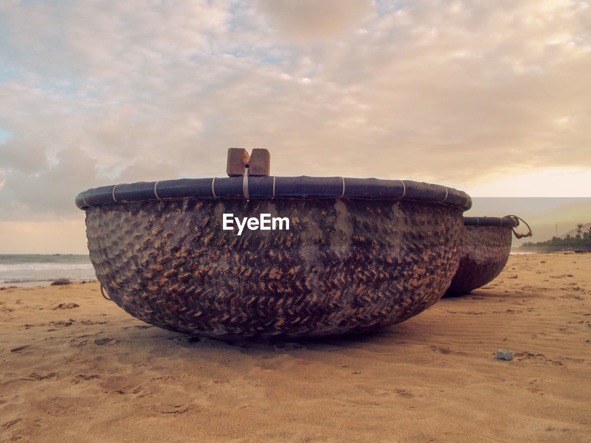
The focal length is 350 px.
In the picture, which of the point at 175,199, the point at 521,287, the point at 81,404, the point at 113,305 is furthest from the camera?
the point at 521,287

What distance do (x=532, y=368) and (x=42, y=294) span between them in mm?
5852

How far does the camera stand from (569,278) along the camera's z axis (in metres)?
5.68

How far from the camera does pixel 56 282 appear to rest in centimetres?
761

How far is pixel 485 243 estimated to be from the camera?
381cm

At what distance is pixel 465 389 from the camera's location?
1368 mm

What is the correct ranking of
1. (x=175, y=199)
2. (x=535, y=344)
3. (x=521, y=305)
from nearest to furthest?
(x=175, y=199) → (x=535, y=344) → (x=521, y=305)

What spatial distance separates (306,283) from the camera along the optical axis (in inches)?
61.7

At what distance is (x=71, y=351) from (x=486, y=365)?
84.6 inches

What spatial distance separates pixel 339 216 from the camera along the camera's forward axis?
1600mm

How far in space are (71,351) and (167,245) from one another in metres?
0.95

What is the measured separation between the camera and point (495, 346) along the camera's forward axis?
1.98 m

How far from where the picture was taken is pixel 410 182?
1673 mm

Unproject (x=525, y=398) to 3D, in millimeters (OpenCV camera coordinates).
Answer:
(838, 643, 1288)

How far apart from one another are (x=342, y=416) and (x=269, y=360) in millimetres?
607

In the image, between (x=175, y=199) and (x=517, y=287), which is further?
(x=517, y=287)

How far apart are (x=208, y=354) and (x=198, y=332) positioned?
13cm

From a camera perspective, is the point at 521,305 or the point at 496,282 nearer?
the point at 521,305

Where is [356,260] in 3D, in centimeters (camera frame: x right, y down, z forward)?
(28, 18, 161)

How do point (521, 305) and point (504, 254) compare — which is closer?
point (521, 305)

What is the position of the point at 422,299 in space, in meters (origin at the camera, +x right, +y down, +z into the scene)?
(0.67, 0.41, 1.85)

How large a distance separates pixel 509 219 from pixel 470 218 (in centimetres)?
61

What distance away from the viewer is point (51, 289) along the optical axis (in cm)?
571
